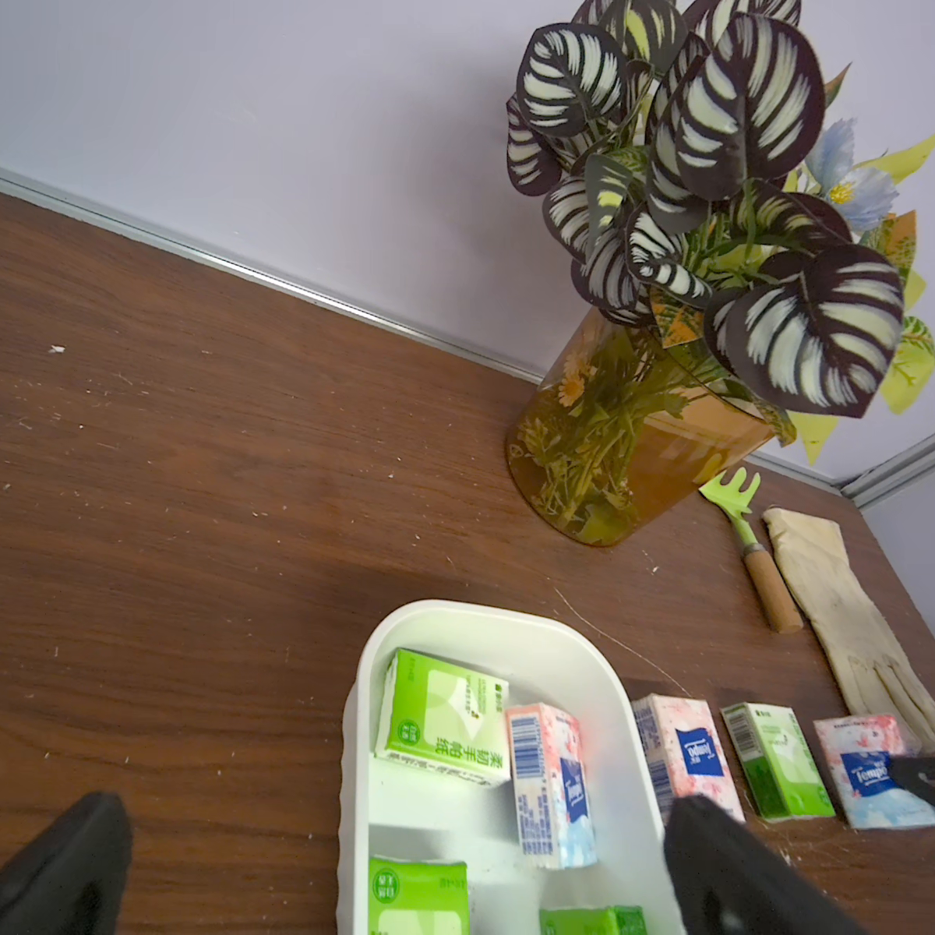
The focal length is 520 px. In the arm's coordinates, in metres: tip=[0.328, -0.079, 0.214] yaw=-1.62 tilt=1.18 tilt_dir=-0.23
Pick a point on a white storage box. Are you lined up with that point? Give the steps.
White storage box: pixel (410, 813)
Going straight down, the gripper lands at: (232, 896)
Offset right in the image ≈ 0.088 m
Offset up in the image ≈ 0.037 m
Image right, in the arm's axes = (cos(yaw), sin(yaw)) = (cos(-1.62), sin(-1.62)) = (-0.049, -0.999)
Image up, in the arm's axes = (-sin(yaw), cos(yaw)) = (0.999, -0.049)
Move = offset right × image right + offset up × image up = 0.088 × (-0.049, -0.999) + 0.037 × (0.999, -0.049) = (0.033, -0.090) m
Goal = tip + move = (0.328, -0.079) + (0.033, -0.090) = (0.361, -0.169) m
Distance to move = √(0.033² + (-0.090)²) = 0.096 m
Lined up (within 0.02 m)? 0.096 ≥ 0.02, so no
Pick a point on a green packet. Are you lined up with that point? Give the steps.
Green packet: pixel (441, 728)
Going straight down, the gripper lands at: (232, 896)
Offset right in the image ≈ 0.093 m
Offset up in the image ≈ 0.071 m
Image right, in the arm's axes = (cos(yaw), sin(yaw)) = (cos(-1.62), sin(-1.62)) = (-0.049, -0.999)
Image up, in the arm's axes = (-sin(yaw), cos(yaw)) = (0.999, -0.049)
Move = offset right × image right + offset up × image up = 0.093 × (-0.049, -0.999) + 0.071 × (0.999, -0.049) = (0.066, -0.096) m
Goal = tip + move = (0.328, -0.079) + (0.066, -0.096) = (0.394, -0.175) m
Distance to move = √(0.066² + (-0.096)²) = 0.116 m
Lined up (within 0.02 m)? 0.116 ≥ 0.02, so no
